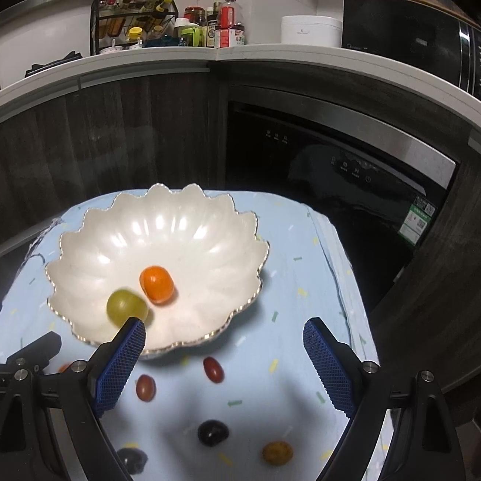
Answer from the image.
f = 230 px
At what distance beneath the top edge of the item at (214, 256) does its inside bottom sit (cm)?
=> 6
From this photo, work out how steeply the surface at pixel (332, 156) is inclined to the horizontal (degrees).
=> 90
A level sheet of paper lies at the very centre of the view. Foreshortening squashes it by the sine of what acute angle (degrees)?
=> 41
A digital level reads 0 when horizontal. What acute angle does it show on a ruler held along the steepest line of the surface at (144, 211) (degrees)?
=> 46
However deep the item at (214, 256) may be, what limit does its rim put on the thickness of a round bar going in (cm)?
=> 27
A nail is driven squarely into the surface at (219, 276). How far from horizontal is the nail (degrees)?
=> 73
